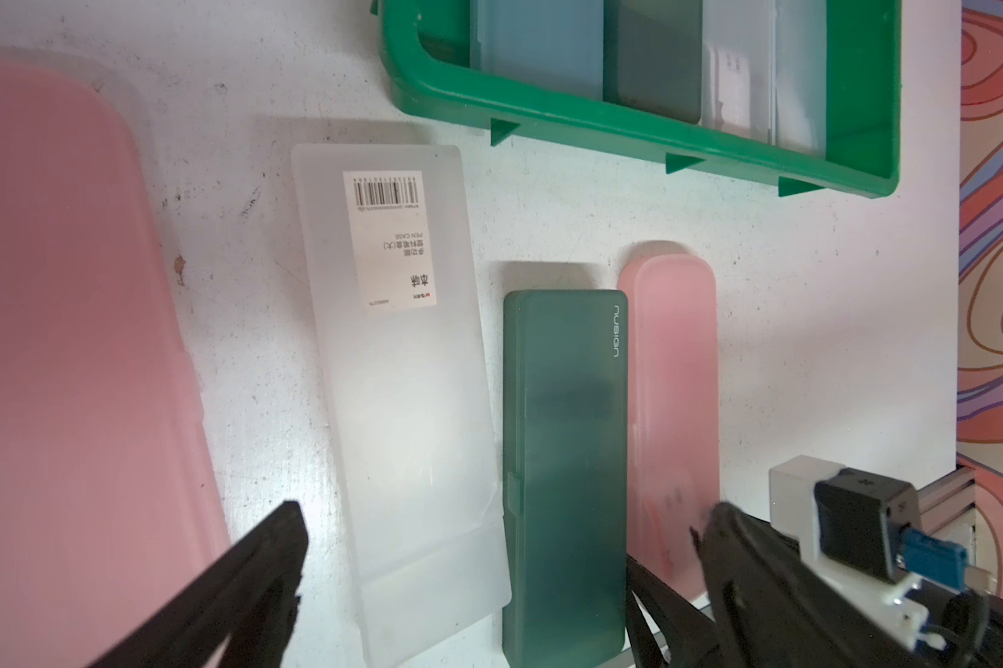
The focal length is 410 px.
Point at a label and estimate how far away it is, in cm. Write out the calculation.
Location: (384, 195)
Endpoints: (352, 243), (429, 233)
Size in the image = sqrt((429 - 352)^2 + (243 - 233)^2) = 78 px
Real size: about 3.1 cm
Depth = focal length * real size / size in the image = 410 * 3.1 / 78 = 16.3 cm
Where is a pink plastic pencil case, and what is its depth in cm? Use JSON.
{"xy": [667, 285], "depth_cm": 26.1}
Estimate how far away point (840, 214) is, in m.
0.382
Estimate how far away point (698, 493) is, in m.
0.279
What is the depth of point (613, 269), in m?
0.261
